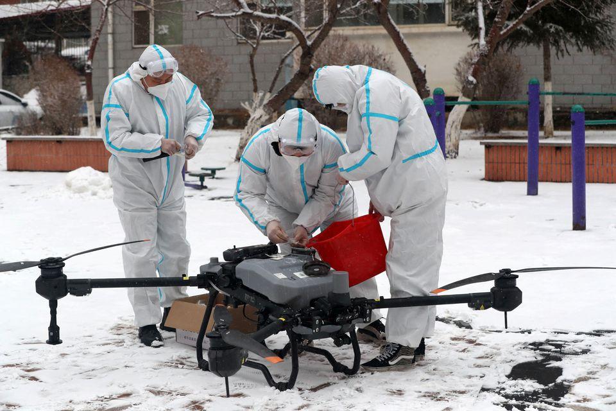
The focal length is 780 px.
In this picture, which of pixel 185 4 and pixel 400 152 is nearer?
pixel 400 152

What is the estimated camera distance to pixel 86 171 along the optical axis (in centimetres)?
1080

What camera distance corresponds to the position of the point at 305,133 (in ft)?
13.3

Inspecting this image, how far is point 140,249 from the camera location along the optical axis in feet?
15.3

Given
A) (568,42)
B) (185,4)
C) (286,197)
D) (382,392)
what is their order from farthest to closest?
(185,4) → (568,42) → (286,197) → (382,392)

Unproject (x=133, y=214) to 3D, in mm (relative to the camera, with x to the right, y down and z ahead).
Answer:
(-1044, 56, 4656)

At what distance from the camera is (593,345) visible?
170 inches

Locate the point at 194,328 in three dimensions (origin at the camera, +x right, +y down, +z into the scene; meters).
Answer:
(-0.64, 0.69, 4.38)

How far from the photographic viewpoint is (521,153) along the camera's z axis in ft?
37.4

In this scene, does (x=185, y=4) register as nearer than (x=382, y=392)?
No

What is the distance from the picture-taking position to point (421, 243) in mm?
4062

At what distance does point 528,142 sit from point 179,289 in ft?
21.2

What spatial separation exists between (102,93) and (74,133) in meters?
6.79

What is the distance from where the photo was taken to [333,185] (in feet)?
14.4

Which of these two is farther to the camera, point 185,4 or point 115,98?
point 185,4

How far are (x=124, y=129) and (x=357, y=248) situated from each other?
1578mm

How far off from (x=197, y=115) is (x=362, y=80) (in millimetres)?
1351

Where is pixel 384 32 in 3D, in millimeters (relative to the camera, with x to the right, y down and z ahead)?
(2103, -4784, 21578)

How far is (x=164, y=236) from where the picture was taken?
191 inches

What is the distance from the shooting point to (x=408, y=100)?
4070mm

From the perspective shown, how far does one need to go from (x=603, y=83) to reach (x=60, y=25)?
19056 millimetres

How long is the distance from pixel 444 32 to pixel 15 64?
62.4ft

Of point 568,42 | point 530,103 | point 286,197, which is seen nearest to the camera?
point 286,197
